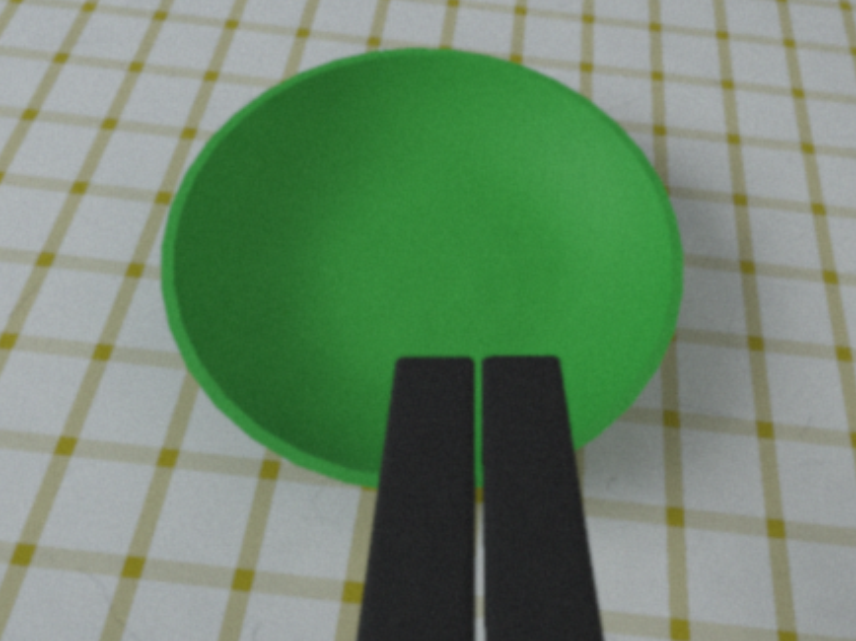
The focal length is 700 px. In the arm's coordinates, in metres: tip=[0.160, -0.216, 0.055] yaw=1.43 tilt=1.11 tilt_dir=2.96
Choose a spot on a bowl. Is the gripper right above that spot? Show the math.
Bowl: at (415, 249)
Going straight down, the gripper lands at: (463, 457)
Gap right in the picture: about -0.013 m
Gap up in the picture: about 0.064 m
Picture right, in the arm's axes = (cos(yaw), sin(yaw)) = (cos(1.43), sin(1.43)) = (0.140, 0.990)
Picture up, in the arm's axes = (-sin(yaw), cos(yaw)) = (-0.990, 0.140)
Move = gap right * picture right + gap up * picture up = -0.013 * (0.140, 0.990) + 0.064 * (-0.990, 0.140) = (-0.065, -0.004) m
Target = tip + move = (0.160, -0.216) + (-0.065, -0.004) = (0.095, -0.220) m
Distance to move = sqrt((-0.065)^2 + (-0.004)^2) = 0.065 m
Lined up (within 0.02 m)? 0.065 >= 0.02, so no
